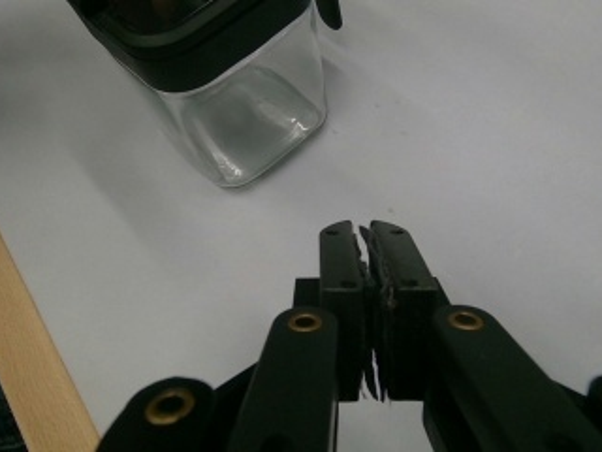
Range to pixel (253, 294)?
17.5 centimeters

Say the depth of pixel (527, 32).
21.7 centimeters

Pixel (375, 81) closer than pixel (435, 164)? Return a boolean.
false

